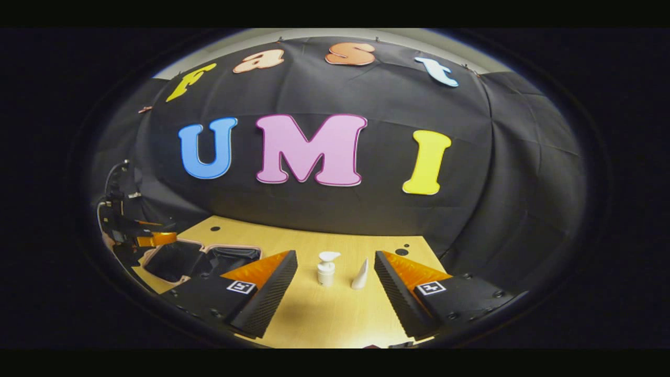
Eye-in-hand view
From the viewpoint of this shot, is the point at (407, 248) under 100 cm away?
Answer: yes
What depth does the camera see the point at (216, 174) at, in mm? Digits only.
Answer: 513
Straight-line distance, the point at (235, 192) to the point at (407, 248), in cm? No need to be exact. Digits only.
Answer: 79
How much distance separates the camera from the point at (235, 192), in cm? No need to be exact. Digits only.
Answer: 57
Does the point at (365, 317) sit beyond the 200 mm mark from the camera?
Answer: yes
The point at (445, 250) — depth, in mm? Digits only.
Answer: 675
